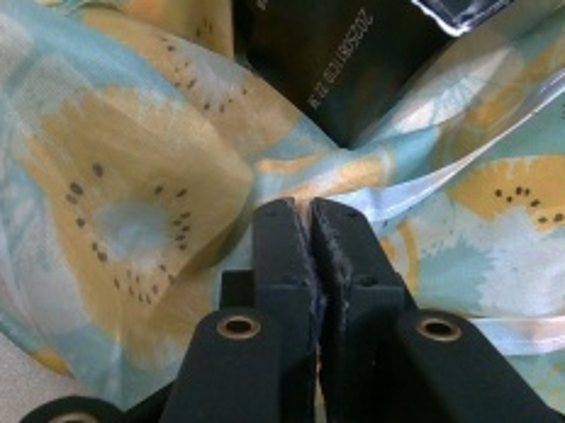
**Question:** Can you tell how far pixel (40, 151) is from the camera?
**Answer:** 8 cm

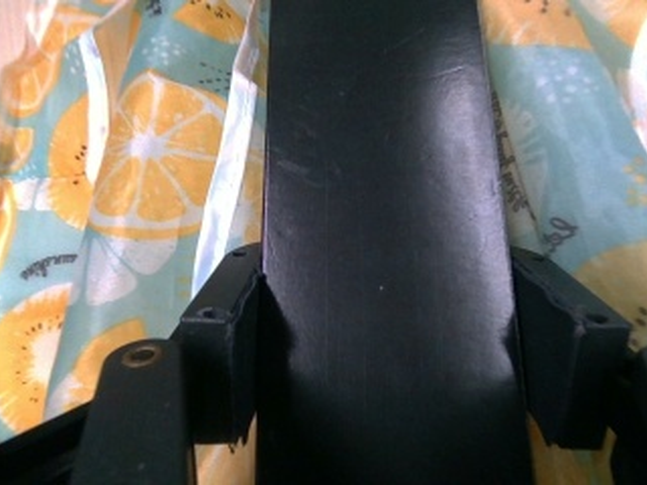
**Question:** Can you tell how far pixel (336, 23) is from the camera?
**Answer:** 11 cm

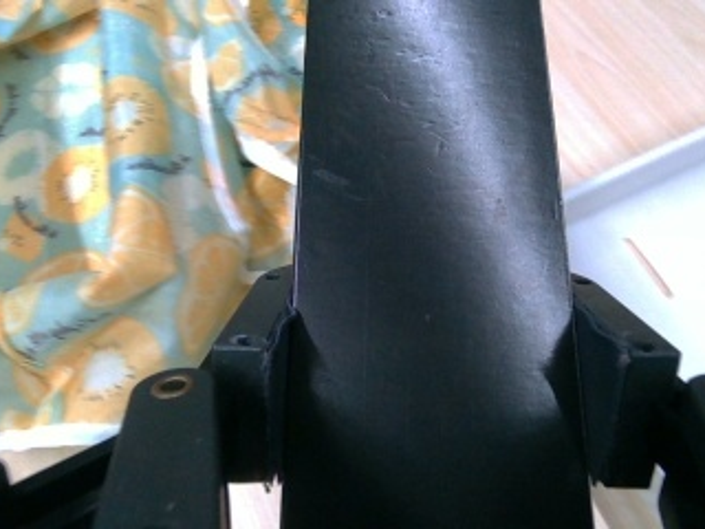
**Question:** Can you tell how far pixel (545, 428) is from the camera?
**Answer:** 8 cm

